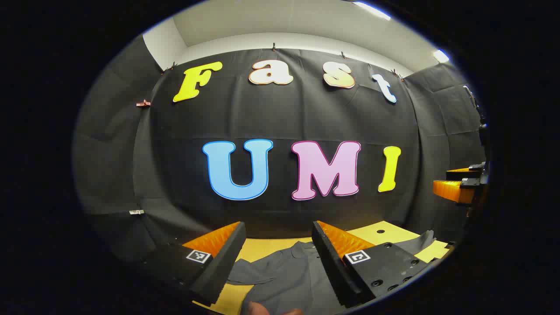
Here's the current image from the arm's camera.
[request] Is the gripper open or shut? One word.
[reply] Open
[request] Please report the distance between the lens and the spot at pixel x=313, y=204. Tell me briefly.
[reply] 0.64 meters or so.
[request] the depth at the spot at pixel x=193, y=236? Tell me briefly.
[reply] It's roughly 0.60 meters from the lens.
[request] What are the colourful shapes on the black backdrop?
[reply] Letters
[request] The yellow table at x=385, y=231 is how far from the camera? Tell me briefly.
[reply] Roughly 0.56 meters.
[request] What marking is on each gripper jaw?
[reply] A black-and-white square tag
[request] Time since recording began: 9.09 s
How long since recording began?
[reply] It has been 9.09 s since recording began.
